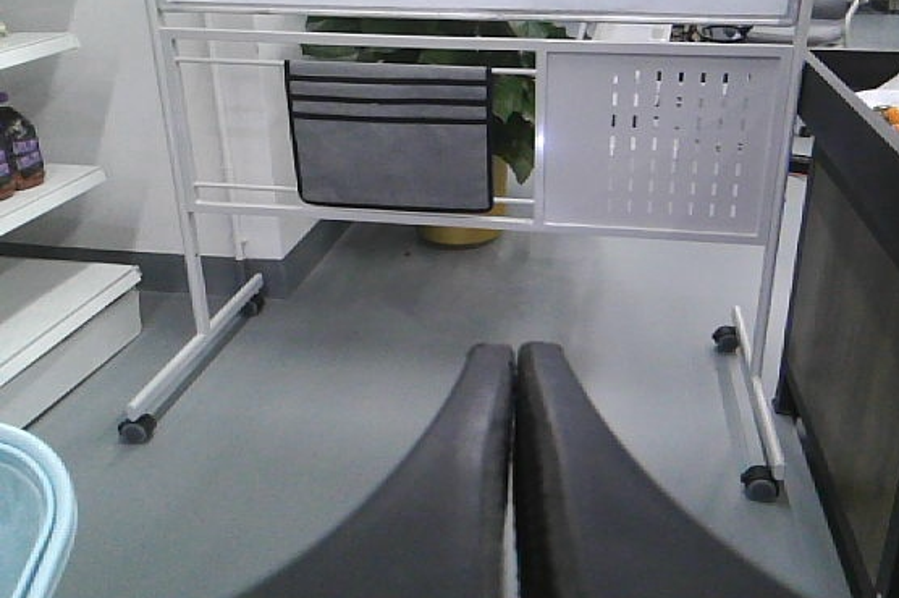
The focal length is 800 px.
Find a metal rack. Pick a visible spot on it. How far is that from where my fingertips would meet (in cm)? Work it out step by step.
Where the fingertips would meet: pixel (513, 404), depth ≈ 12.0 cm
Metal rack: pixel (663, 138), depth ≈ 148.9 cm
Ahead = object depth − fingertip depth = 148.9 − 12.0 = 136.9 cm
Right of the fingertips ≈ 28.1 cm
Down from the fingertips ≈ -15.5 cm
Total distance = √(ahead² + right² + down²) = √(136.9² + 28.1² + (-15.5)²) = 140.6 cm
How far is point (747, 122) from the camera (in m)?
1.454
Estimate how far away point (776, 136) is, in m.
1.440
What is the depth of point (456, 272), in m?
2.301
